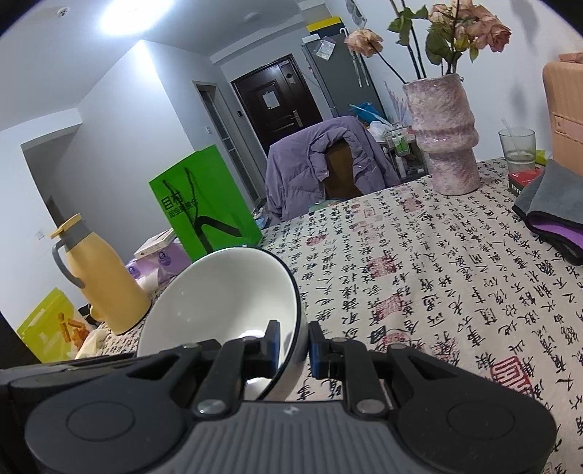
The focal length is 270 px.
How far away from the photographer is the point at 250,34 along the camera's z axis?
11.000ft

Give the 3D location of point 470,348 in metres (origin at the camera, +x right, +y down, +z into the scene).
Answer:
(0.182, 0.086, 0.223)

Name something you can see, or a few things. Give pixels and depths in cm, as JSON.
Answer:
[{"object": "bowl", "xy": [226, 292], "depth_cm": 18.0}, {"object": "jug", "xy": [105, 280], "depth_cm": 55.6}]

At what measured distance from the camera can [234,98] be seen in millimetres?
4227

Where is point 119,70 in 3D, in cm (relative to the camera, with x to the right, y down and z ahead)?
(-208.0, -232.9, 212.7)

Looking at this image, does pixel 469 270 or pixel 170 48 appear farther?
pixel 170 48

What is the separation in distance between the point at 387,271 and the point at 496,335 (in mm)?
199

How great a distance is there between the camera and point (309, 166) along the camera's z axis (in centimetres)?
121.1

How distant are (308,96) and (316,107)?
0.258 meters

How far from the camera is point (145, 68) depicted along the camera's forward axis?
214.3 cm

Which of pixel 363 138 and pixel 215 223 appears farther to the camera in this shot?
pixel 363 138

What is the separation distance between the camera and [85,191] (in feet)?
9.914

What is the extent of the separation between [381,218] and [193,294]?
458mm

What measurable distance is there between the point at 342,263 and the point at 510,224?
0.309 metres

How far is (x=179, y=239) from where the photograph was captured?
67.7 centimetres

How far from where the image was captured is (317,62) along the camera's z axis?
242.8cm

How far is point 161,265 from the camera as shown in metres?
0.757

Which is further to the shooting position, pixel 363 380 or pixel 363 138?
pixel 363 138
